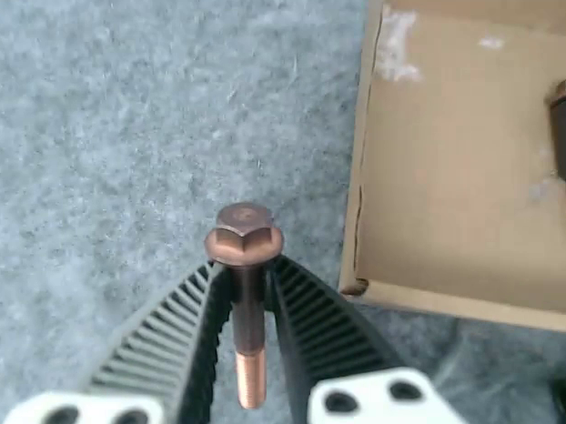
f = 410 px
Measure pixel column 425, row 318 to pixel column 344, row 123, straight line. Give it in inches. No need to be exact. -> about 4 inches
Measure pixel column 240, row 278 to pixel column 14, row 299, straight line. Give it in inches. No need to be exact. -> about 4 inches
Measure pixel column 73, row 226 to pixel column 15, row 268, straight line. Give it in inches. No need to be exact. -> about 1 inch
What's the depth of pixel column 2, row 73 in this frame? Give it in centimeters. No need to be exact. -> about 19 centimeters
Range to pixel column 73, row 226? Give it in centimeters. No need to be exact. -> about 17 centimeters
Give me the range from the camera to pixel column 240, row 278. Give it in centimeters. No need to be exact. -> about 11 centimeters
